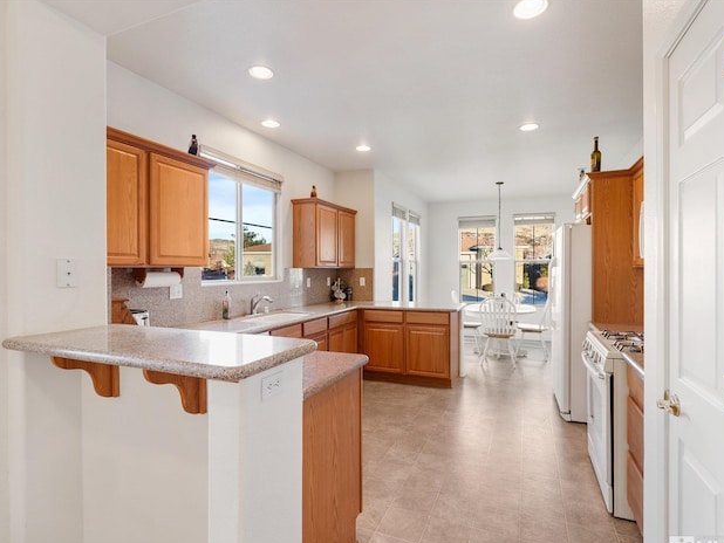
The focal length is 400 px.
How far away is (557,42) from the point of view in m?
2.35

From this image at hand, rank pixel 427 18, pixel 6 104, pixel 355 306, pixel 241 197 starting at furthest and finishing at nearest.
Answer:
pixel 355 306, pixel 241 197, pixel 427 18, pixel 6 104

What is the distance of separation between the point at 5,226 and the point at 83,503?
1.02 metres

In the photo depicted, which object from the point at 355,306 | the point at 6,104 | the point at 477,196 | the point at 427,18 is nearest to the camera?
the point at 6,104

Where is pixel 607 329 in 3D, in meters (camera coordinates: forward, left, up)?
(2.89, -1.80, -0.43)

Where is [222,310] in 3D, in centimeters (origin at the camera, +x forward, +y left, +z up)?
(350, 123, -35)

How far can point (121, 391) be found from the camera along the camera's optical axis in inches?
54.7

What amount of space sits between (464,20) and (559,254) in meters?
2.24

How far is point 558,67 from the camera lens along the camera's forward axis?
2.65m

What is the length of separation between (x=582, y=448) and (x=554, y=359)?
3.78 ft

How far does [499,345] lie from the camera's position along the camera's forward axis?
20.3 ft

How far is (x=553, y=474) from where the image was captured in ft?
8.26

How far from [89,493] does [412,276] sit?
630 centimetres

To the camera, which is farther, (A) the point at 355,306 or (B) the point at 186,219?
(A) the point at 355,306

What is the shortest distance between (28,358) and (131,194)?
1.20m

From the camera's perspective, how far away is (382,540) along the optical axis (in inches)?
75.1

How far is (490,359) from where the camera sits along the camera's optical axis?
19.0ft

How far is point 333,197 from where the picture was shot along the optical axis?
218 inches

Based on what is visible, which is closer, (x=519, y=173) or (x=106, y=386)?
(x=106, y=386)

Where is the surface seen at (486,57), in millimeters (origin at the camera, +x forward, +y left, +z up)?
(2527, -792, 1355)

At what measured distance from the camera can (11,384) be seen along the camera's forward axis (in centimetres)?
130

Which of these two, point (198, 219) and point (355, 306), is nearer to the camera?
point (198, 219)

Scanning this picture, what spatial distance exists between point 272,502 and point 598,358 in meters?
2.04
